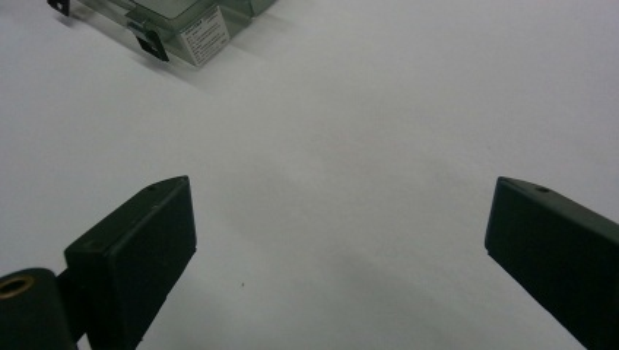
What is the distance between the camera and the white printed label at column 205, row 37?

I'd estimate 21.9 cm.

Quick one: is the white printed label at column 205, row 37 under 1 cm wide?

no

